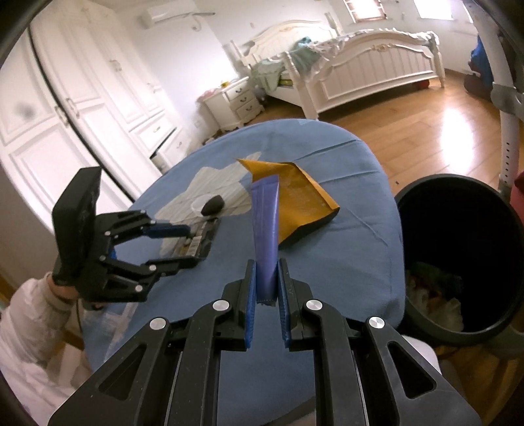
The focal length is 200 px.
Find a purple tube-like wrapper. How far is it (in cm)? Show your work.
Pixel: (266, 229)
Endpoints: (253, 239), (277, 240)
Size in pixels = sqrt((277 - 253)^2 + (240 - 239)^2) = 24 px
Actual size: about 1.4 cm
Distance from the camera = focal length * actual size / size in pixels = 200 * 1.4 / 24 = 11.7 cm
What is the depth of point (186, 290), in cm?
20.2
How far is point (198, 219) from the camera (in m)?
0.277
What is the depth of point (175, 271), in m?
0.191
